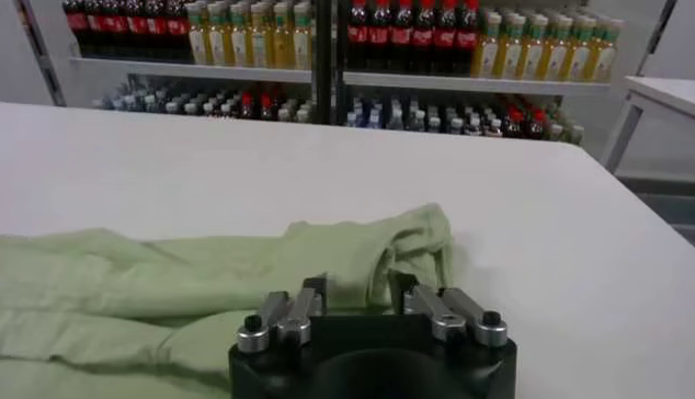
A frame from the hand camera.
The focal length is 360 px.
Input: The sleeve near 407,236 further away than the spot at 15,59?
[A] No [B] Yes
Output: A
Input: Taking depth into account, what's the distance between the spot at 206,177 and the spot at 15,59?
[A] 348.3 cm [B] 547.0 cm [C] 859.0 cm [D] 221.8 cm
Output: D
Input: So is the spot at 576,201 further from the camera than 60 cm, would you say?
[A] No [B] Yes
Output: A
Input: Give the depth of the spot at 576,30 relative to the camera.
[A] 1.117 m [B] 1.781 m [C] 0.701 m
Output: A
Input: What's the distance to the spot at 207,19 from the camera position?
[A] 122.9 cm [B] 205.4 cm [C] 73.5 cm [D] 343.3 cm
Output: A
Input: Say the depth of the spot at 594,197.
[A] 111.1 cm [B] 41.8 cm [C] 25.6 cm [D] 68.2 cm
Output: B
